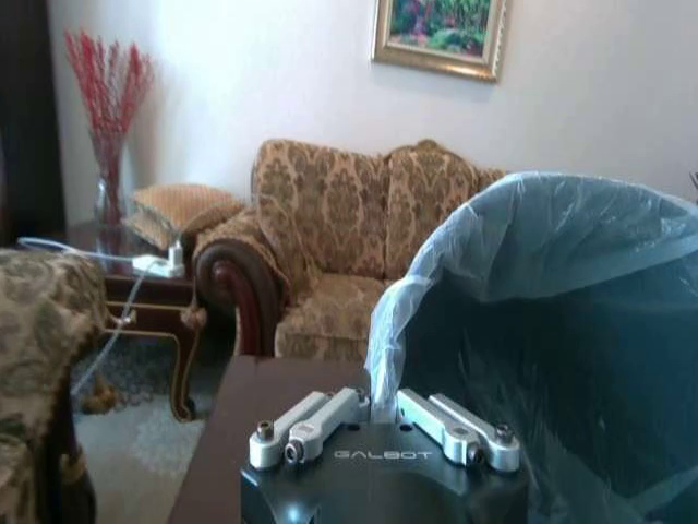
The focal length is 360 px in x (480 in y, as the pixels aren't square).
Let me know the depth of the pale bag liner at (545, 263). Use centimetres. Roughly 28.8cm from the viewpoint.
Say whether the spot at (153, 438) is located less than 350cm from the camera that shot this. yes
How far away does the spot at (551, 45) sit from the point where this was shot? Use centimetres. The camera is 229.2cm from the spot at (551, 45).
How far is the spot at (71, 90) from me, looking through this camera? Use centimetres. About 206.1cm from the camera.
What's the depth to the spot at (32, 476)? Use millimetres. Close to 751mm.
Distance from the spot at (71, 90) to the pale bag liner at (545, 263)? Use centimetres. Around 263.6cm, point to point.
